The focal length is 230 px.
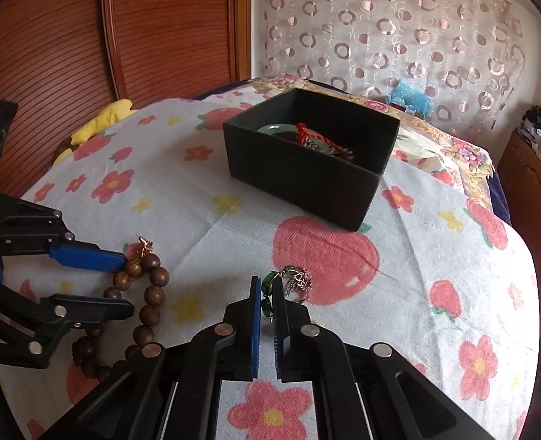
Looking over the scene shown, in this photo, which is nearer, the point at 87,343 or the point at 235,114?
the point at 87,343

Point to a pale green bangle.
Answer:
[278, 129]

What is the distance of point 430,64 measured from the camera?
3.812ft

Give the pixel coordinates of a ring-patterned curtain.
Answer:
(399, 29)

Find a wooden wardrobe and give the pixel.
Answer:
[116,40]

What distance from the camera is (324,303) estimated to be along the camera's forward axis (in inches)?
5.36

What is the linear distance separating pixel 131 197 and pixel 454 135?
2.117m

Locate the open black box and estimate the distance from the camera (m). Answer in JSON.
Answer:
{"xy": [305, 176], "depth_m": 0.163}

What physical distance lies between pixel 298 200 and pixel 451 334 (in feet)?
0.529

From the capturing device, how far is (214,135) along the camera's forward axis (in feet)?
0.896

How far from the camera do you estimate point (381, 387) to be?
51 millimetres

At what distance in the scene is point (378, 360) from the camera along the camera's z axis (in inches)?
2.37

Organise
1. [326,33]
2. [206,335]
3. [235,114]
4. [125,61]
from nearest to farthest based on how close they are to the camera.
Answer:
1. [206,335]
2. [235,114]
3. [125,61]
4. [326,33]

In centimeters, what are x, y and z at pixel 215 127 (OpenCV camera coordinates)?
(-7.3, -12.4, 28.7)

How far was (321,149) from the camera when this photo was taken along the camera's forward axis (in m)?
0.198

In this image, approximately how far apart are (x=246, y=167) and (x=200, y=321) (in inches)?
5.02

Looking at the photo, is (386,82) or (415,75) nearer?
(415,75)

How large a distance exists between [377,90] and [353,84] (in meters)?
0.206

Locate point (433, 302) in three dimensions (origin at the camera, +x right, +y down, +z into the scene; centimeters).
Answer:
(11.9, 5.9, 13.1)

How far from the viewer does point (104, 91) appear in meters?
0.608

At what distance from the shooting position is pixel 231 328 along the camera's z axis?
0.250 ft

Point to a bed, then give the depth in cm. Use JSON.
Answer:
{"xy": [200, 198], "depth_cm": 19.6}
